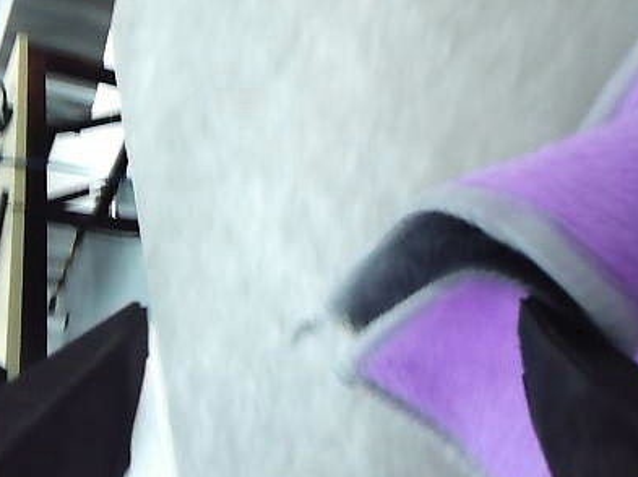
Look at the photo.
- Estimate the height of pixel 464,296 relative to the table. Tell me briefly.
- Relative to the table, the height of pixel 464,296 is 2.0 in.
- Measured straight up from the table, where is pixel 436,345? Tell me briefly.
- Relative to the table, the height of pixel 436,345 is 2.0 in.
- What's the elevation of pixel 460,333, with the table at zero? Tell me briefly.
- Relative to the table, the height of pixel 460,333 is 1.9 in.
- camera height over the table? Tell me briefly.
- The camera is 5.5 in above the table.
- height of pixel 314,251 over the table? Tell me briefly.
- Measured up from the table, pixel 314,251 is at 0.0 in.
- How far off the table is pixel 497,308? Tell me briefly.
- Pixel 497,308 is 1.8 in above the table.
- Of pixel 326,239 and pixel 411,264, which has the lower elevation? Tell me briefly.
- The one that's lower is pixel 326,239.
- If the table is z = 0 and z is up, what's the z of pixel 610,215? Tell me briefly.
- Measured up from the table, pixel 610,215 is at 2.1 in.
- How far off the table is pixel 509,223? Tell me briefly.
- Relative to the table, the height of pixel 509,223 is 2.6 in.
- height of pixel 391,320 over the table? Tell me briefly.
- Pixel 391,320 is 2.3 in above the table.
